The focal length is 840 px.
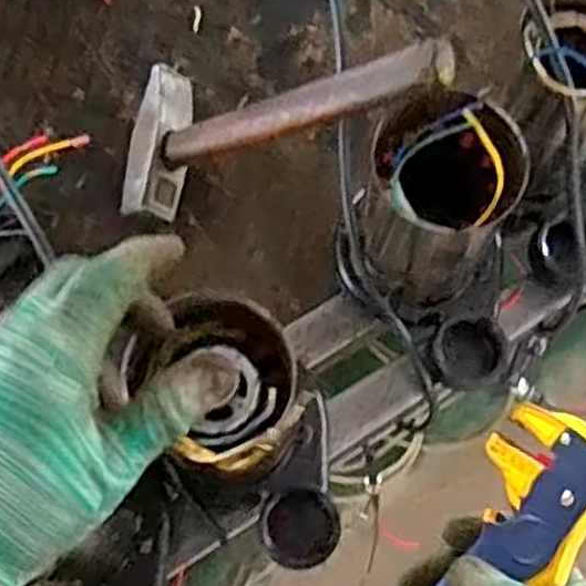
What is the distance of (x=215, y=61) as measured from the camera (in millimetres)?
710

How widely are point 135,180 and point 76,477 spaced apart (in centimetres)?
33.9

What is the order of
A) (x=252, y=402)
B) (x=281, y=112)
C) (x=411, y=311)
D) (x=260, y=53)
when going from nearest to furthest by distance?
(x=252, y=402) < (x=281, y=112) < (x=411, y=311) < (x=260, y=53)

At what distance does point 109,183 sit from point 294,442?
25.8 cm

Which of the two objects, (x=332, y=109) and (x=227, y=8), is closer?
(x=332, y=109)

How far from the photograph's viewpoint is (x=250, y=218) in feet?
2.17

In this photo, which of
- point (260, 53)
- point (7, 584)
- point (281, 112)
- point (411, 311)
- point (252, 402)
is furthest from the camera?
point (260, 53)

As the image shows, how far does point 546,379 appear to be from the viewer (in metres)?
1.46

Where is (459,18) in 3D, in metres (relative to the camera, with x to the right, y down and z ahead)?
(0.142, -0.233, 0.725)

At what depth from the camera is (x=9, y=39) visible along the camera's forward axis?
0.70 metres

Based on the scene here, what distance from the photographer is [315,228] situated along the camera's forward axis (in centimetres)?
65.7

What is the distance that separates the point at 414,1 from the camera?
730mm

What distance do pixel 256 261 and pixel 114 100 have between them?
0.583ft

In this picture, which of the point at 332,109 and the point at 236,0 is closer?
the point at 332,109

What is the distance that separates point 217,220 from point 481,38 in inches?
10.75

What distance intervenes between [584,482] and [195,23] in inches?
19.97

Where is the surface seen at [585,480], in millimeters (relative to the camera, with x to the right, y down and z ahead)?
(138, 88, 384)

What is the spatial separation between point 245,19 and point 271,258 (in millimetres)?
214

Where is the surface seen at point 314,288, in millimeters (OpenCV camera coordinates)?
(17, -3, 652)

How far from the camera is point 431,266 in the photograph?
566mm

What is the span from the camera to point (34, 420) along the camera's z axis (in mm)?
331

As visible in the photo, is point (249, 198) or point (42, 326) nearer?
point (42, 326)

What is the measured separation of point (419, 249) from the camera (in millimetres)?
554
